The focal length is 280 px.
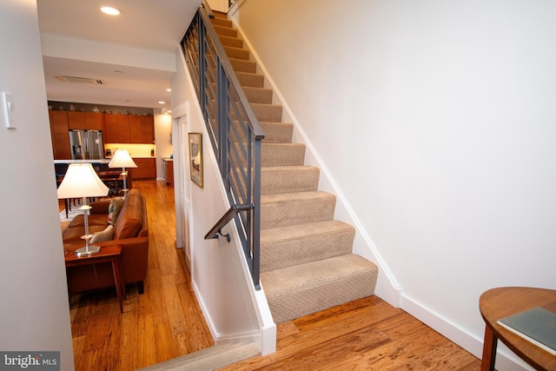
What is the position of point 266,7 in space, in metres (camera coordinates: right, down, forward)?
(-0.15, -2.25, 3.58)

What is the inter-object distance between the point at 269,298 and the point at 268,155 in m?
1.41

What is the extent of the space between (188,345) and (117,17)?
10.1 ft

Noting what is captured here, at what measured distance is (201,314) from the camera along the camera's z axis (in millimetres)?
3051

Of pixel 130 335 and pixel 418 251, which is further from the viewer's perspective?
pixel 130 335

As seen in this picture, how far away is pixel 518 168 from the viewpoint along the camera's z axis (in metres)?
1.26

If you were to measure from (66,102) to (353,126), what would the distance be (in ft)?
33.7

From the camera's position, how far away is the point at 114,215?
13.2 ft

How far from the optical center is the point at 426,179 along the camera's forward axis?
5.49 feet

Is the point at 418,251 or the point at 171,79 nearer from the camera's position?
the point at 418,251

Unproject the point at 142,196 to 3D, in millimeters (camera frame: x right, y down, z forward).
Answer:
(-2154, 179, 4480)

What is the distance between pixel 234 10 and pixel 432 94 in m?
4.03

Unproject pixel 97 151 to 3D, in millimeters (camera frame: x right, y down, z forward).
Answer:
(-6025, -1132, 9453)

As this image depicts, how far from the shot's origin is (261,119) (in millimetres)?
3105

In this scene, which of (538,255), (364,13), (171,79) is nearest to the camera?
(538,255)

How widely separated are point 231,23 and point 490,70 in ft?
14.2

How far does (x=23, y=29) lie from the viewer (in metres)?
1.22

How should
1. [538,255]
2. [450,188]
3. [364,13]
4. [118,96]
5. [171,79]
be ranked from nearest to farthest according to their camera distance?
[538,255], [450,188], [364,13], [171,79], [118,96]

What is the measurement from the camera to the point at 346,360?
4.80 feet

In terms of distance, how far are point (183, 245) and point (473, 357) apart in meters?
4.03

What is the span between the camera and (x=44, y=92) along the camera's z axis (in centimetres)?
148

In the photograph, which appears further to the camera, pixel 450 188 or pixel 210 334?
pixel 210 334

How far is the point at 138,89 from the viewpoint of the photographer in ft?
16.7
